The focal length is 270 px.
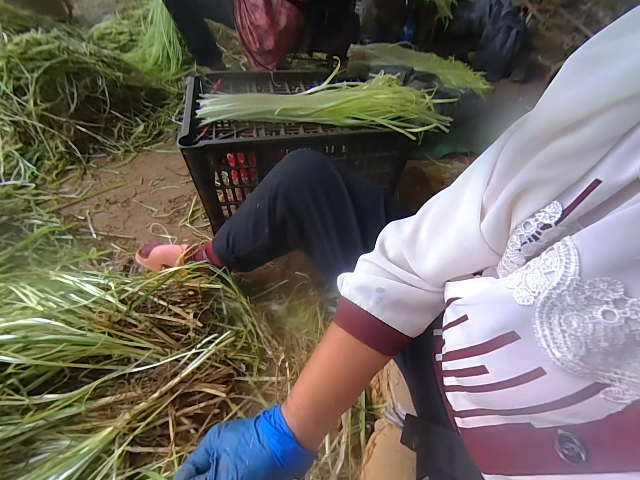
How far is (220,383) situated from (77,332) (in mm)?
261

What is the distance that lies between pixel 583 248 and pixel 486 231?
0.054 meters

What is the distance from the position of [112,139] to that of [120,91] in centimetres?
20.5

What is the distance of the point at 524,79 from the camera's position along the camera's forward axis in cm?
163.0

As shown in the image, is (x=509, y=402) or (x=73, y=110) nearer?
(x=509, y=402)

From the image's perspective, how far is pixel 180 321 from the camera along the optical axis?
533 mm

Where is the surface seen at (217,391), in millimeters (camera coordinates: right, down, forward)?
(-183, 269, 489)

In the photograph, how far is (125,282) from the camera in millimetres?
570

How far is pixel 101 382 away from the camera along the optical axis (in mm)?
469

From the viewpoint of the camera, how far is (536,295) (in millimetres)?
151

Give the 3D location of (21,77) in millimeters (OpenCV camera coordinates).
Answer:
(-894, -488, 824)

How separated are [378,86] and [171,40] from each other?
108.0 centimetres

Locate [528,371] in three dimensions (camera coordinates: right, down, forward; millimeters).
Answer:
(125, 79, 165)

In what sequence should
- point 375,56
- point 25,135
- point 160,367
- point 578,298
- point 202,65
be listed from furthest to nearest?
point 375,56, point 202,65, point 25,135, point 160,367, point 578,298

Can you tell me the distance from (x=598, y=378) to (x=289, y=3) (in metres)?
1.087

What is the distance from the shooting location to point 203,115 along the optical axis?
0.606m

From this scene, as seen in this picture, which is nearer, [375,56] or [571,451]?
[571,451]

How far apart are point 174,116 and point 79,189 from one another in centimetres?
45.7

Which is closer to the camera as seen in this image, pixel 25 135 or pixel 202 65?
pixel 25 135

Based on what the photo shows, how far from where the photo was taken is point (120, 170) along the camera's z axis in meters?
0.879

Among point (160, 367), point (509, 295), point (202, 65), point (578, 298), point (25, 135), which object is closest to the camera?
point (578, 298)

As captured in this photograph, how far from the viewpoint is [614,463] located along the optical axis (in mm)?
139

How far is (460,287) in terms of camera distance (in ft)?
0.682
